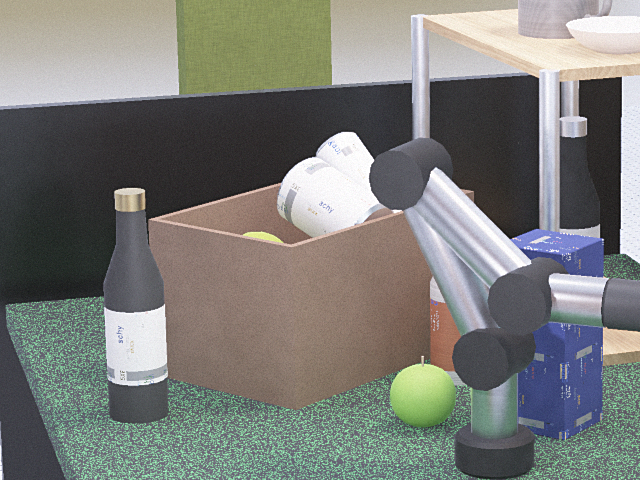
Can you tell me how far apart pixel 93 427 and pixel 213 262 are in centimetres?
21.4

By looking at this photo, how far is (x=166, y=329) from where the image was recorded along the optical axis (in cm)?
252.3

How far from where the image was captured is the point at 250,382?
2.457 m

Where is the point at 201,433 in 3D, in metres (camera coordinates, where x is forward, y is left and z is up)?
(2.357, 0.117, -0.190)

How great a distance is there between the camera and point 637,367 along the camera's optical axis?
2.536m

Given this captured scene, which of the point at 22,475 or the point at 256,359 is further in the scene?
the point at 22,475

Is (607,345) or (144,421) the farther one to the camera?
(607,345)

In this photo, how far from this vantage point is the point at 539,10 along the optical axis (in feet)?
8.634

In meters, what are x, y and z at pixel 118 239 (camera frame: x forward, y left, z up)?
(2.366, 0.199, 0.000)

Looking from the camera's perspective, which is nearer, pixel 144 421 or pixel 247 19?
pixel 144 421

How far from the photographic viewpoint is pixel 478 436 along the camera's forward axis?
222.1cm

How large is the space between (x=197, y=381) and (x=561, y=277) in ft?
1.736

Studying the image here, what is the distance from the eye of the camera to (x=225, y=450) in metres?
2.307

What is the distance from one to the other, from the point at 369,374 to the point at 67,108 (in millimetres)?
571

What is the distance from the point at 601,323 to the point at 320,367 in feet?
1.380

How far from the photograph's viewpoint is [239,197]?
2600mm

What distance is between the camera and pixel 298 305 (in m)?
2.401
